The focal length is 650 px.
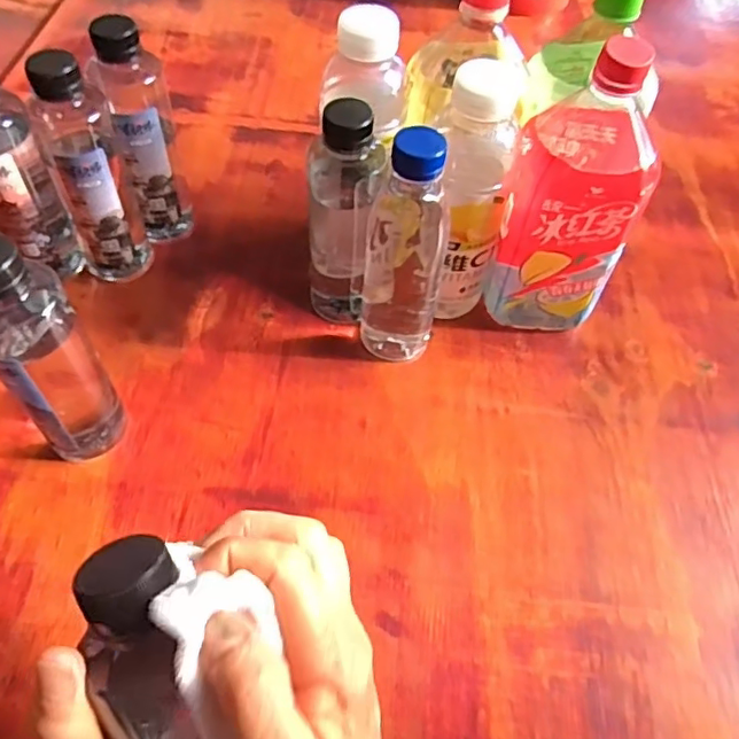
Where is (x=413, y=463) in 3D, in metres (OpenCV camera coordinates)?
(0.031, 0.066, 0.460)

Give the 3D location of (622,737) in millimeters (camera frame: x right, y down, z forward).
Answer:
(144, 209, 370)

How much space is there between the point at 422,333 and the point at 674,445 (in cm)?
20.3

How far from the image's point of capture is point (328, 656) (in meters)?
0.218

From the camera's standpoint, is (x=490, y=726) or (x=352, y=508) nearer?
(x=490, y=726)

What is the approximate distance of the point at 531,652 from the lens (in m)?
0.394

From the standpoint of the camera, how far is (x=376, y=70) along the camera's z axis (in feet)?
1.456

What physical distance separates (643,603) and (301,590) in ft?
0.931

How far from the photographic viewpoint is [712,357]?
20.72 inches

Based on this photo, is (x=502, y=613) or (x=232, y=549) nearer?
(x=232, y=549)

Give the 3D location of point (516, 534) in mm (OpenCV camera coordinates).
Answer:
(98, 110, 435)

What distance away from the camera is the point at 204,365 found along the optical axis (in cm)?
50.0

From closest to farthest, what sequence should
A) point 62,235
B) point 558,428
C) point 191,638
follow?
point 191,638 < point 558,428 < point 62,235

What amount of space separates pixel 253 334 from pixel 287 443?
0.338ft

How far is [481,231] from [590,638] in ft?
0.896

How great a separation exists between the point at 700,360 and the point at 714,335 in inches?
1.31

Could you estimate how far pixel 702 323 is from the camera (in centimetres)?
54.8

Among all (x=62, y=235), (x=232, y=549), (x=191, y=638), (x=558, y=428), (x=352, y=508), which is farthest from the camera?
(x=62, y=235)

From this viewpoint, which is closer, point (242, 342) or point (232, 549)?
point (232, 549)

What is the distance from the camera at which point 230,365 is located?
50.1 cm

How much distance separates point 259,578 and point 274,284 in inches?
13.97

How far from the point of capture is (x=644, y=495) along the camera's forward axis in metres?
0.456

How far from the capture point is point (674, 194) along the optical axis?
64.2cm
